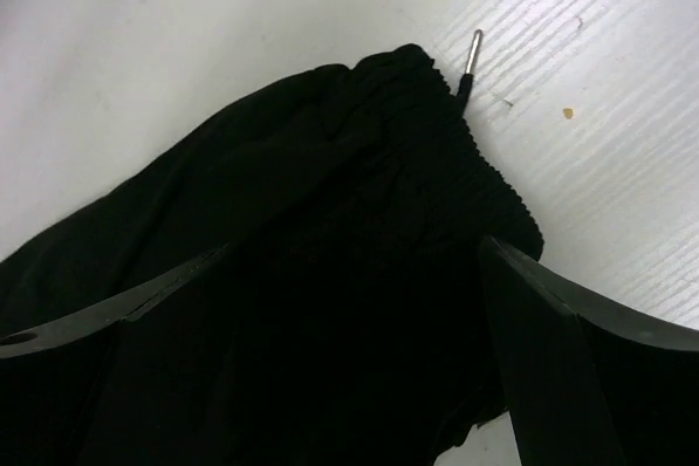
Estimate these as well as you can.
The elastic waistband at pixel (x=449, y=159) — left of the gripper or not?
No
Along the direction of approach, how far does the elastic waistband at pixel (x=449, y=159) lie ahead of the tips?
0.036 meters or so.
